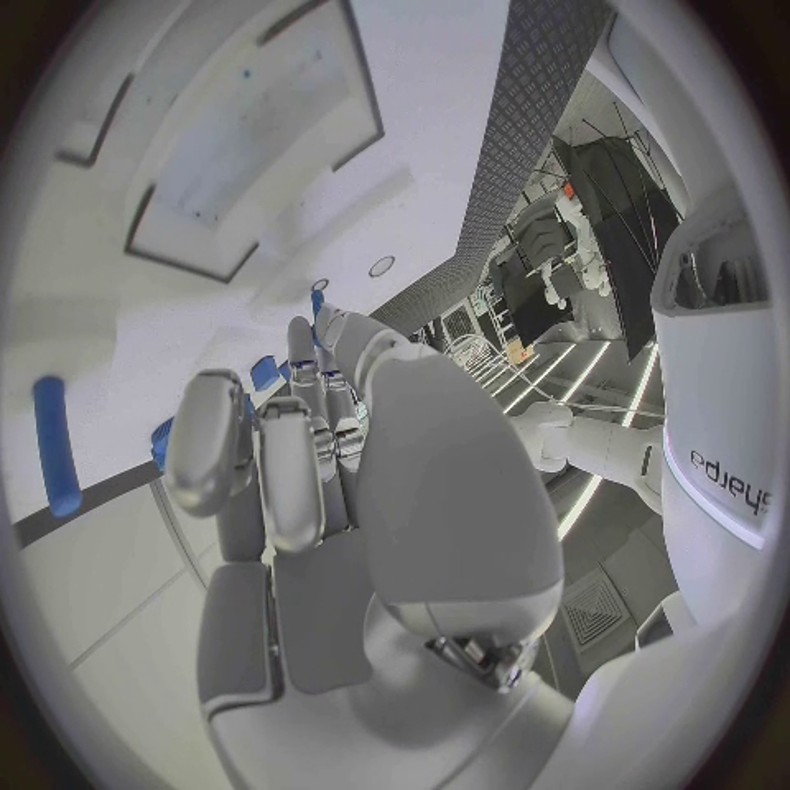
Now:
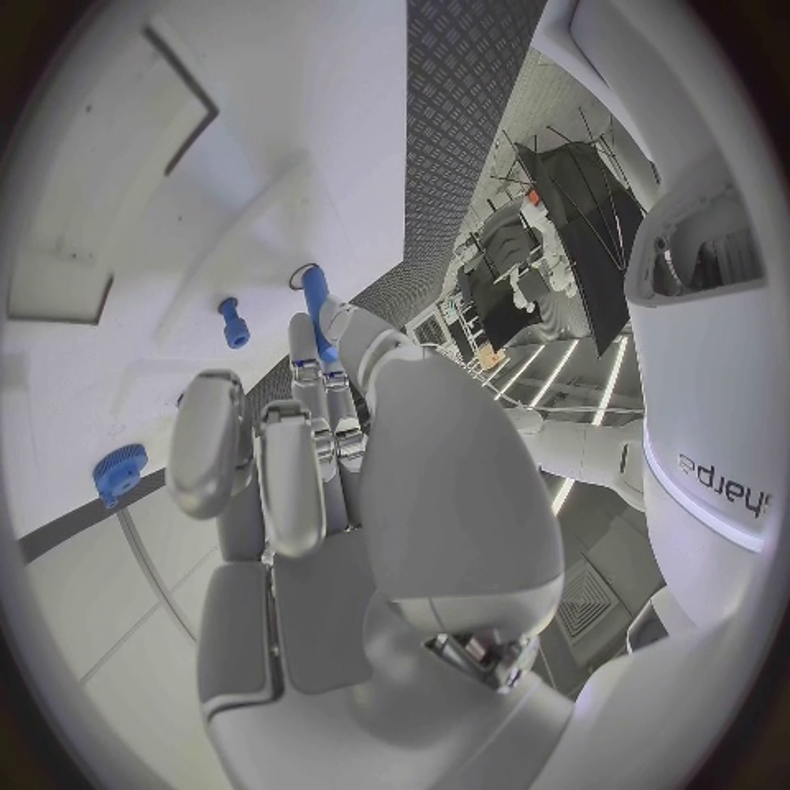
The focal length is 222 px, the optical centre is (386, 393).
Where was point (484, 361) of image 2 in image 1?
[512, 356]
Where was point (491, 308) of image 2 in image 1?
[521, 302]
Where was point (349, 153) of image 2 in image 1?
[438, 169]
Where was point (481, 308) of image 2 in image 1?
[511, 301]
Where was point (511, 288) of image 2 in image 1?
[543, 283]
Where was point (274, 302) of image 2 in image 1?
[352, 286]
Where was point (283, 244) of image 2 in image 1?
[375, 238]
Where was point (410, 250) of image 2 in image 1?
[462, 245]
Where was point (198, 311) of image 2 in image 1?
[293, 288]
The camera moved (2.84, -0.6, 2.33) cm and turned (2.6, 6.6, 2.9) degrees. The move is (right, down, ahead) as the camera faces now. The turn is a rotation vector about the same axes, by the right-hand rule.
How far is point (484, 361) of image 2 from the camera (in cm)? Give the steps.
Same point in image 1: (512, 356)
Lens distortion: too large to triangulate
Depth by eye ≈ 343.4 cm
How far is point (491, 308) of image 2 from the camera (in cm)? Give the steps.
Same point in image 1: (521, 302)
Lens distortion: too large to triangulate
Depth by eye ≈ 247.9 cm
